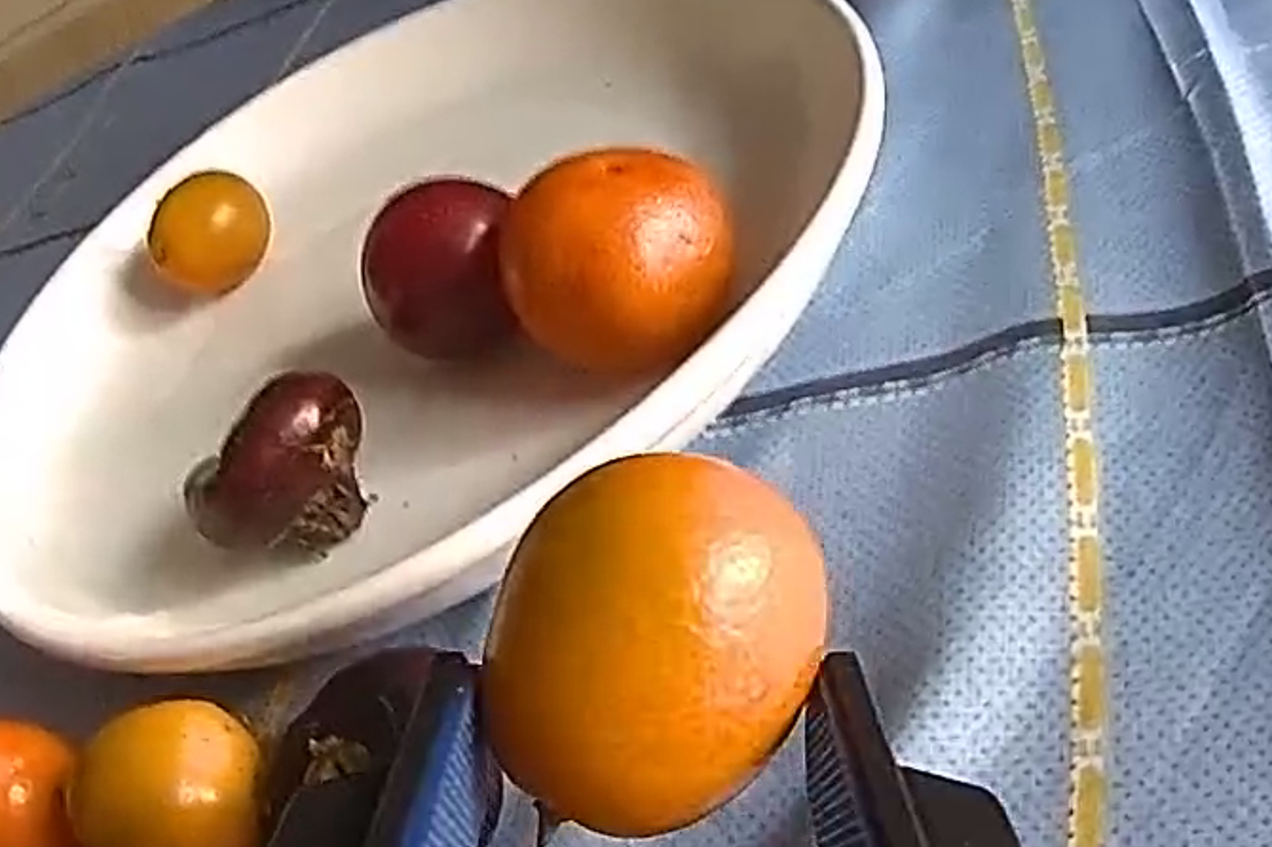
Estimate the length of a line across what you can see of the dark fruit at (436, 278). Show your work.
Real size ≈ 4.0 cm
Edge pixels: (433, 179), (439, 358)
Size in pixels = √((439 − 433)² + (358 − 179)²) = 179 px
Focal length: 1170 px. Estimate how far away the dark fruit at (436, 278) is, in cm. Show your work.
Distance = focal length × real size / size in pixels = 1170 × 4.0 / 179 = 26.1 cm
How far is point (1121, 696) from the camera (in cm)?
16.1
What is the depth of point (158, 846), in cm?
17.5
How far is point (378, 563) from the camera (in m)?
0.226
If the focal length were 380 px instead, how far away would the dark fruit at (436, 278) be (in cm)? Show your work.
Distance = focal length × real size / size in pixels = 380 × 4.0 / 179 = 8.5 cm
